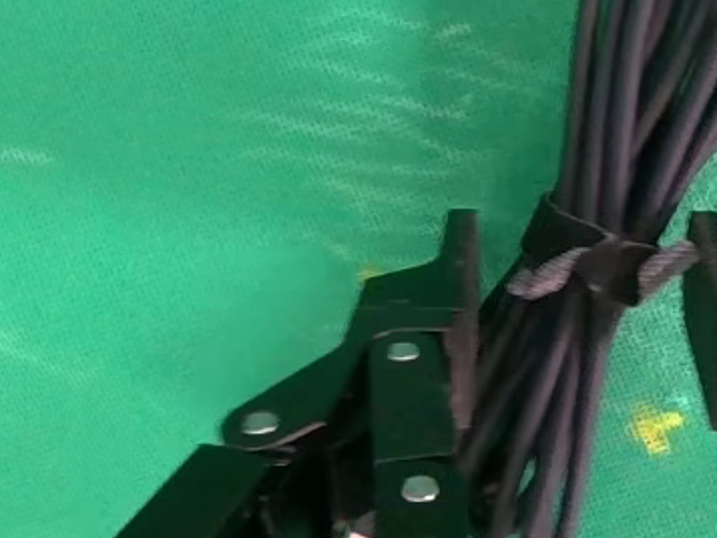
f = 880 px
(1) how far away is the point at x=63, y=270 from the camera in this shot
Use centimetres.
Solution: About 19.6 centimetres
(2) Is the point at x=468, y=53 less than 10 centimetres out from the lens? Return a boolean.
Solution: False
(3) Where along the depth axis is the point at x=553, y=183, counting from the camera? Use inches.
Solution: About 6.8 inches
